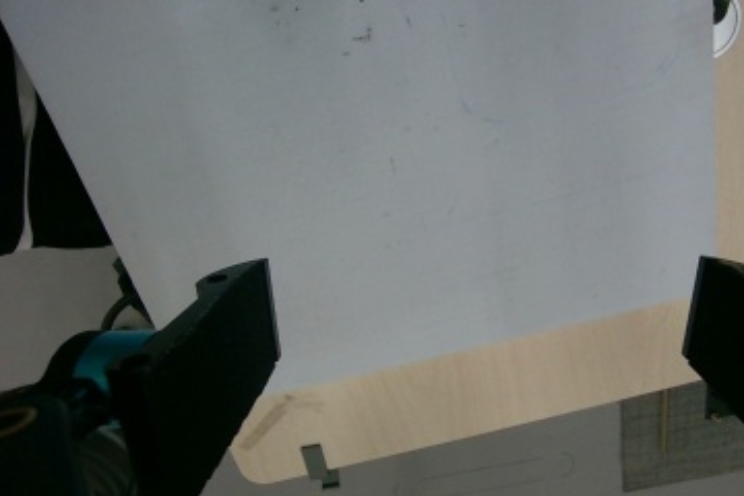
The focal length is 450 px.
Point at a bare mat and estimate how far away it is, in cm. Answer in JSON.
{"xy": [428, 187], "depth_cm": 37.2}
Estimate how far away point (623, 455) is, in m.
1.485
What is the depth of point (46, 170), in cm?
45.9
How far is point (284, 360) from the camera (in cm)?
41.8
